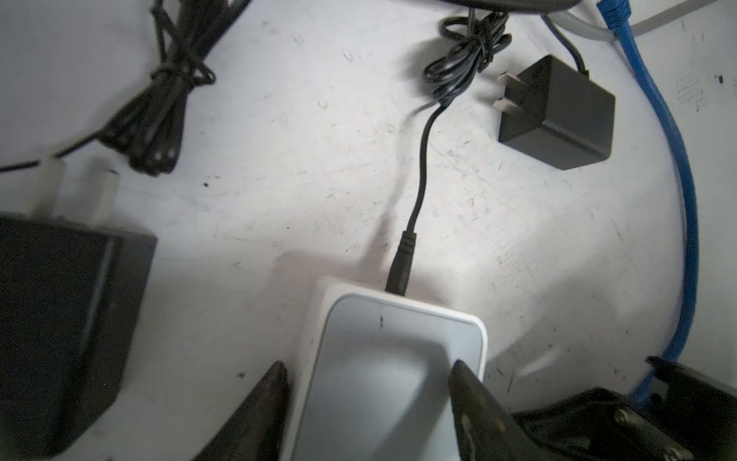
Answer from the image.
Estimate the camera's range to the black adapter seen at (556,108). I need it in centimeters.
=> 11.8
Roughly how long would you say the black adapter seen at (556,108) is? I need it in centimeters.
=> 5.7
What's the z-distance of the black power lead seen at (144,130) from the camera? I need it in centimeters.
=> 7.4
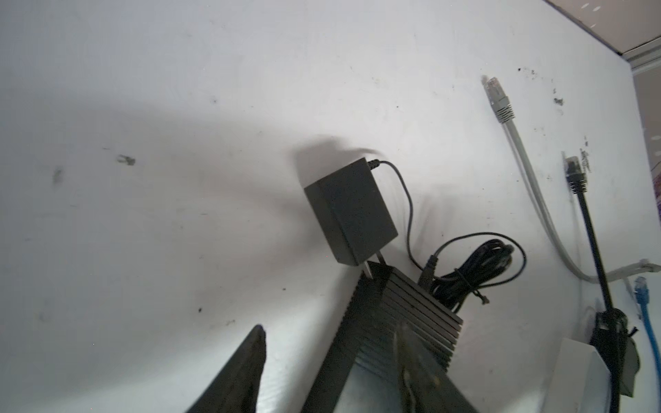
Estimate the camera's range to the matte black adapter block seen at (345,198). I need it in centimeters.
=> 12.6
